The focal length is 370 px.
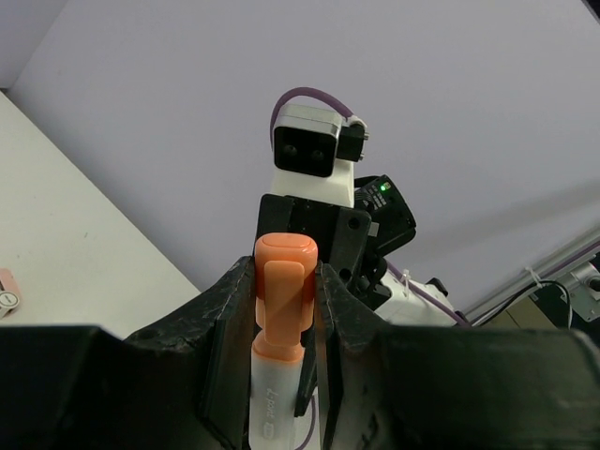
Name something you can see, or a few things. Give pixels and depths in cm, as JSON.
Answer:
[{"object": "orange-capped white marker", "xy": [281, 281], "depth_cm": 13.1}]

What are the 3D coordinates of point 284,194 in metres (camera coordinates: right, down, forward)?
(-0.011, -0.024, 0.262)

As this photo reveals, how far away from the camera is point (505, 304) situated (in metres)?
0.71

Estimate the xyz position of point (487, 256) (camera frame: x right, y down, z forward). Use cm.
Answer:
(36.9, 5.5, 71.9)

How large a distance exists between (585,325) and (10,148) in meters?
1.10

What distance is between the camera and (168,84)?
728 mm

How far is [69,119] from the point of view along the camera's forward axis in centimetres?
77.2

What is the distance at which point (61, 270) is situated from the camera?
22.46 inches

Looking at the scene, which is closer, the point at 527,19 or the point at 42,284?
the point at 42,284

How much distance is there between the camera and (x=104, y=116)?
2.497ft

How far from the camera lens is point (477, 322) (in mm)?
735

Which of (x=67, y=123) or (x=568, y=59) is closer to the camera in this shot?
(x=568, y=59)

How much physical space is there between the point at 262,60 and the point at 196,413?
72.1cm

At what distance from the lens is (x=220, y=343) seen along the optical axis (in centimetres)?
7.5

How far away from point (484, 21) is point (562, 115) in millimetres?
210

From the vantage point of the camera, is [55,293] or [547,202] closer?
[55,293]

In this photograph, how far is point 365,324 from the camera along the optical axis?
83mm

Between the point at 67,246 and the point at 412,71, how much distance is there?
66.5 centimetres
